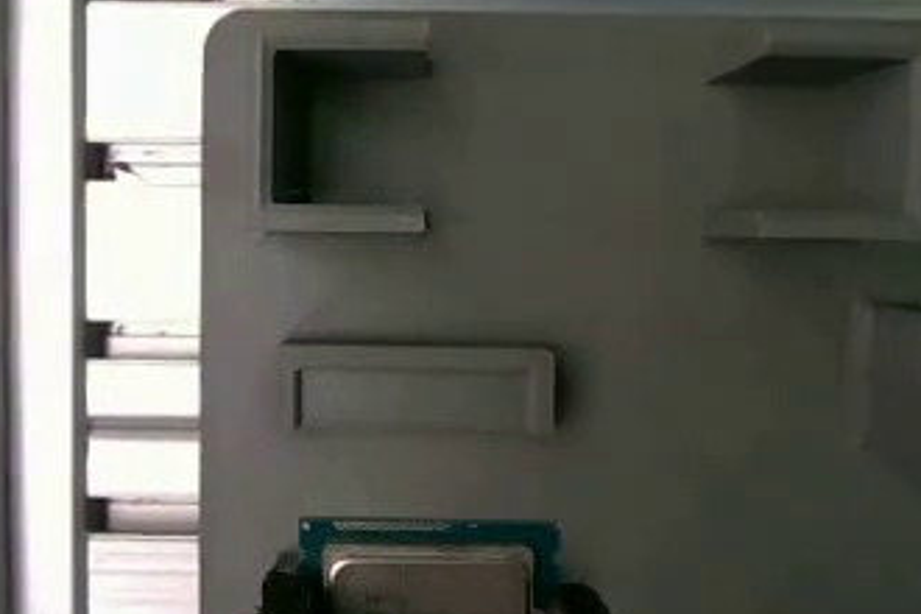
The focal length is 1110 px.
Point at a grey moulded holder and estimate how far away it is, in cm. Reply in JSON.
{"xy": [830, 110], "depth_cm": 23.5}
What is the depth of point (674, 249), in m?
0.238
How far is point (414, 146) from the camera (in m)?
0.238
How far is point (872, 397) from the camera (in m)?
0.235
